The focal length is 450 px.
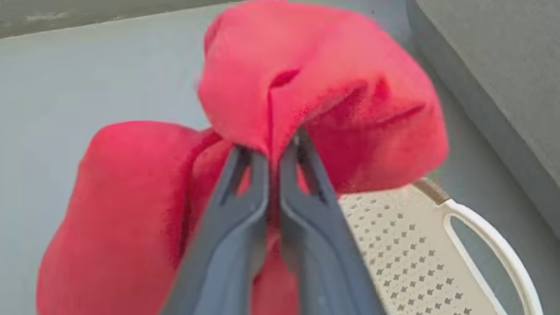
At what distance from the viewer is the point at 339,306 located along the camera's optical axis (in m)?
0.06

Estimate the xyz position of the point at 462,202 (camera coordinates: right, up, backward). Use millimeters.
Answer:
(207, -50, -530)

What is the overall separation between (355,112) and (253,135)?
0.100ft

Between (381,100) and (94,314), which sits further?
(94,314)

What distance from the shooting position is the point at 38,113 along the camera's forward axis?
1.540 ft

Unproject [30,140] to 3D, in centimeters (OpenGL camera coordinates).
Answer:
(-25.6, 1.7, -45.3)

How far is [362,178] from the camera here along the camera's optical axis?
11.4 cm

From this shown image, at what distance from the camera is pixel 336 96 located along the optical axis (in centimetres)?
9.7

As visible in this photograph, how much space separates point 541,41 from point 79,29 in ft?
1.63

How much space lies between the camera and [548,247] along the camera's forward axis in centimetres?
52.6

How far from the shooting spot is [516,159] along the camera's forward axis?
0.48m

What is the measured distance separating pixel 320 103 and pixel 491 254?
0.48 m

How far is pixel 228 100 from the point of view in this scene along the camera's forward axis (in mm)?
89

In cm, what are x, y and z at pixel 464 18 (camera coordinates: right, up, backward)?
(19.1, 14.5, -46.4)

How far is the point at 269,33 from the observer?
0.10 meters

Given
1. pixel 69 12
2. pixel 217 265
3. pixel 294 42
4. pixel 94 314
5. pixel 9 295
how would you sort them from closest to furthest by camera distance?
pixel 217 265 < pixel 294 42 < pixel 94 314 < pixel 9 295 < pixel 69 12

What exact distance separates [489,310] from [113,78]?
43.2cm

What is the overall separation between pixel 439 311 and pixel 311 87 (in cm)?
35.2

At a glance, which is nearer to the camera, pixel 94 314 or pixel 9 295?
pixel 94 314

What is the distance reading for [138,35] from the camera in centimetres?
54.5

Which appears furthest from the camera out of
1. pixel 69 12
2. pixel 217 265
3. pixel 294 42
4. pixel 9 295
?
pixel 69 12

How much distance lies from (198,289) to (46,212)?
418 mm

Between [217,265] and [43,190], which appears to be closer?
[217,265]
